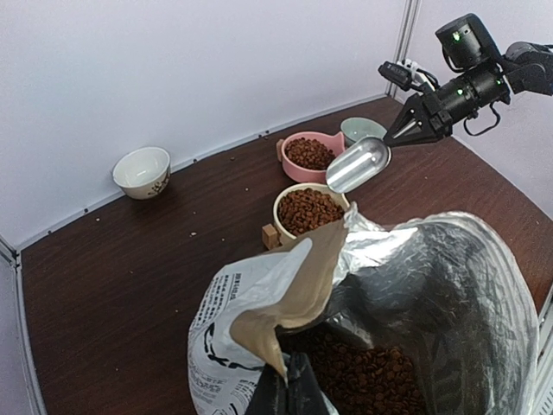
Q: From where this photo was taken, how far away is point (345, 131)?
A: About 0.618 m.
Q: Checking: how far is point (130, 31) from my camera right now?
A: About 0.374 m.
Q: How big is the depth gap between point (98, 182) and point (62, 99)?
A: About 0.147 m.
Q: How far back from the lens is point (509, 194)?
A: About 0.591 m.
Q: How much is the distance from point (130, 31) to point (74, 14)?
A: About 0.105 m.
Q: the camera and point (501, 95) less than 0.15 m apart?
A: No.
